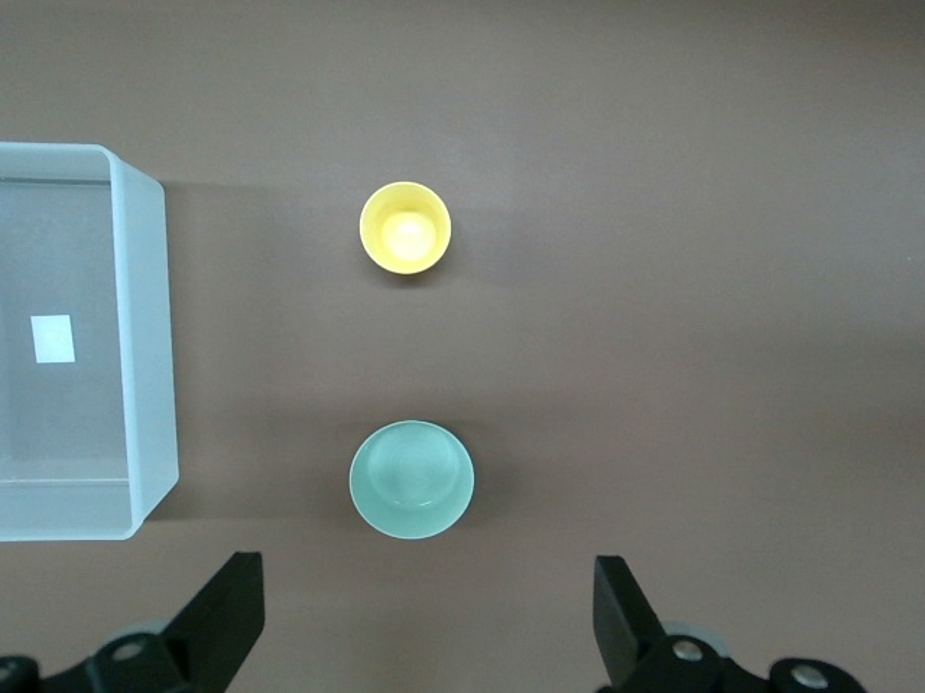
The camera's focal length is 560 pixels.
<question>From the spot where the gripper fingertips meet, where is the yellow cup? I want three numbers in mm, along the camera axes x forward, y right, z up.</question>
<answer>(381, -48, 194)</answer>
